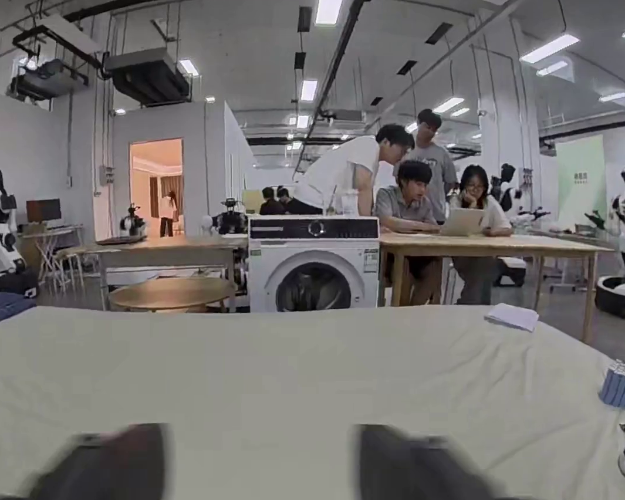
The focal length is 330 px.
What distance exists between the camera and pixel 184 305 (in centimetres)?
151.6

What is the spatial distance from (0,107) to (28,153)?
3.212 feet

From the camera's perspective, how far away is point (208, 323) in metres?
0.881

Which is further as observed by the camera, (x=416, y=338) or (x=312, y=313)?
(x=312, y=313)

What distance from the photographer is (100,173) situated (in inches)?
207.18

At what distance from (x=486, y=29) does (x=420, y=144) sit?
4.425m

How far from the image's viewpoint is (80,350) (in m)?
0.603

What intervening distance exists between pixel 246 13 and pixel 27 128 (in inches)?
187.68

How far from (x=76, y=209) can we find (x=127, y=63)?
275.8 centimetres

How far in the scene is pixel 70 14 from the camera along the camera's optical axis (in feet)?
9.347

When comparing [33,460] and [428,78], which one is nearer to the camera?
[33,460]

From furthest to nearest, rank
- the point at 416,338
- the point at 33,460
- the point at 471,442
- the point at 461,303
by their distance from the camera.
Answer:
the point at 461,303 > the point at 416,338 > the point at 471,442 > the point at 33,460

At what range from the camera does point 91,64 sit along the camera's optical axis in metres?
4.199

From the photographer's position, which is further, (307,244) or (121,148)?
(121,148)

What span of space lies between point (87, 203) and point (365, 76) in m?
7.826

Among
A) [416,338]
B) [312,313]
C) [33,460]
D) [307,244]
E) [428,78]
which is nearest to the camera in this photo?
[33,460]

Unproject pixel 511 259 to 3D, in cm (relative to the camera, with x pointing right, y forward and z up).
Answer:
(254.3, 382.0, -6.9)

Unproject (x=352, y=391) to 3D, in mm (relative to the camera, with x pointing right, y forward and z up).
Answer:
(72, 523, -234)

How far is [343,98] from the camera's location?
8938mm

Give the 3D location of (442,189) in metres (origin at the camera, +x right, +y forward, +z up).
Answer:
(1.060, 2.581, 0.494)

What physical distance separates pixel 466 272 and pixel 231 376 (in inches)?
84.18

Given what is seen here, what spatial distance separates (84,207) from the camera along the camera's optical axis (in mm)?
5020

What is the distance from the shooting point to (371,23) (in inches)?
250.83
